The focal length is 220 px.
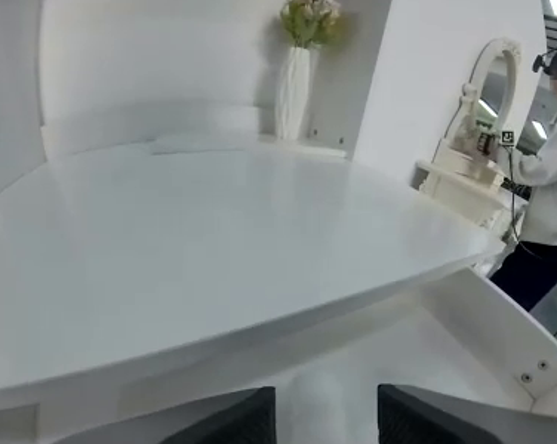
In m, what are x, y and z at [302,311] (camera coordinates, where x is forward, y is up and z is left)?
(0.101, -0.043, -0.011)

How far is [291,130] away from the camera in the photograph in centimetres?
56.2

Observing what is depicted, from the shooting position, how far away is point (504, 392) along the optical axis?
0.131 m

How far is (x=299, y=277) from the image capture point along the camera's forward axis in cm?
12.3

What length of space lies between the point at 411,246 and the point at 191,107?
22.79 inches

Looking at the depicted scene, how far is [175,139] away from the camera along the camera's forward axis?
19.43 inches

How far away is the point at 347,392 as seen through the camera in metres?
0.162

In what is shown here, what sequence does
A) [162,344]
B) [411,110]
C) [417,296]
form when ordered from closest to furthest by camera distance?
1. [162,344]
2. [417,296]
3. [411,110]

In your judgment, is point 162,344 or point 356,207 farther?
point 356,207

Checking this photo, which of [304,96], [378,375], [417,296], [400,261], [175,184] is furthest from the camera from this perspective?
[304,96]

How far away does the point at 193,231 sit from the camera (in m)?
0.162

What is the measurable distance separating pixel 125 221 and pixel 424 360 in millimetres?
334

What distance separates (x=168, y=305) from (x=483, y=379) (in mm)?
340

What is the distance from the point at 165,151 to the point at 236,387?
1.276 feet

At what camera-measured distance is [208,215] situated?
186 millimetres

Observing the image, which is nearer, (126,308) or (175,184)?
(126,308)

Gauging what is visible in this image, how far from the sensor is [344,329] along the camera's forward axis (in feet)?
0.766

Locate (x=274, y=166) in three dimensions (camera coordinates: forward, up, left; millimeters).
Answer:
(349, 84, 7)

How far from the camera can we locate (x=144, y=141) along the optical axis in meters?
0.498

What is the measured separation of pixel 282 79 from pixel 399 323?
0.555 metres

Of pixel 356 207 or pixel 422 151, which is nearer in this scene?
pixel 356 207

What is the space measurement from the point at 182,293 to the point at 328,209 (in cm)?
15.6

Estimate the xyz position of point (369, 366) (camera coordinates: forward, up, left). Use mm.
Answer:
(188, -150, -93)
